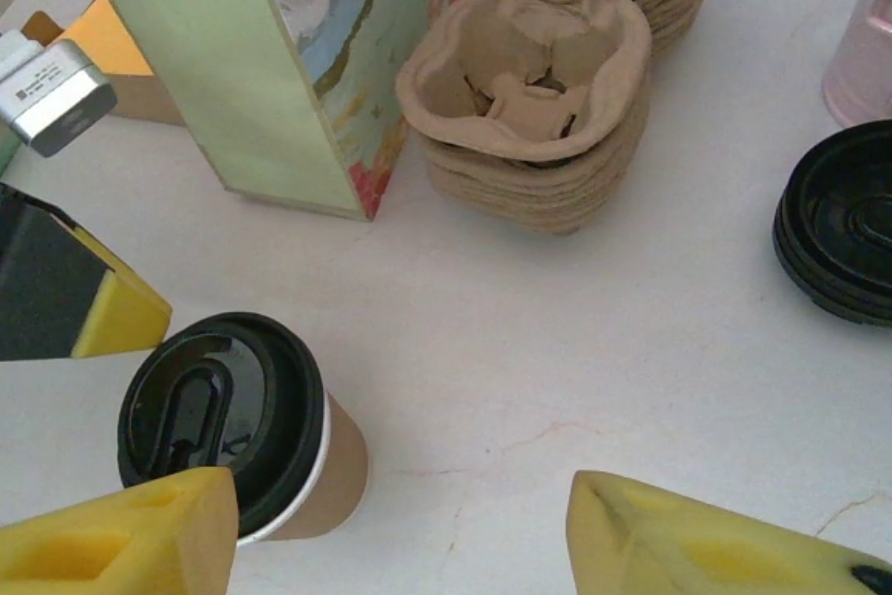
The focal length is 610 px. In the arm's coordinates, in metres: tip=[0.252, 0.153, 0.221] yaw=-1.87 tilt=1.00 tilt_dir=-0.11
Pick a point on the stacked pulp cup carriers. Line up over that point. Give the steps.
Stacked pulp cup carriers: pixel (552, 65)
Spot straight below the gripper: (535, 573)
Offset right in the image ≈ 0.040 m
Offset up in the image ≈ 0.232 m
Image right, in the arm's axes = (cos(yaw), sin(yaw)) = (cos(-1.87), sin(-1.87)) = (-0.295, -0.956)
Image up, in the arm's axes = (-sin(yaw), cos(yaw)) = (0.956, -0.295)
Move = offset right × image right + offset up × image up = 0.040 × (-0.295, -0.956) + 0.232 × (0.956, -0.295) = (0.210, -0.107) m
Goal = tip + move = (0.252, 0.153) + (0.210, -0.107) = (0.462, 0.046) m
Distance to move = √(0.210² + (-0.107)²) = 0.236 m
Lined up already (within 0.02 m)? 0.236 ≥ 0.02, so no
